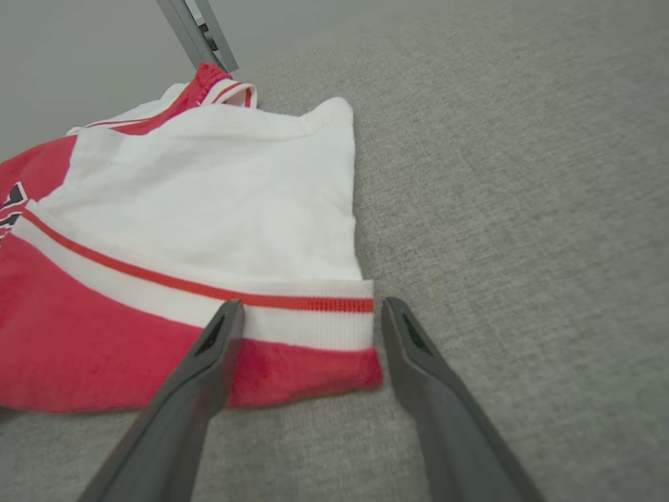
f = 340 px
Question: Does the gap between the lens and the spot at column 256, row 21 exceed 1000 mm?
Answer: No

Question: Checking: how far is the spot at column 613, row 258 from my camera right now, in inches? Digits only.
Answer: 3.6

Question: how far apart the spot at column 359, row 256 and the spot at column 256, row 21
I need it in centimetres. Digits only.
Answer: 58.3

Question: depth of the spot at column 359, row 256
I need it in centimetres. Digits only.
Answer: 11.2

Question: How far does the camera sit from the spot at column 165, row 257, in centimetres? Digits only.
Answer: 12.4

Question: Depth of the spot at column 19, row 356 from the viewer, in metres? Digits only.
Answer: 0.107

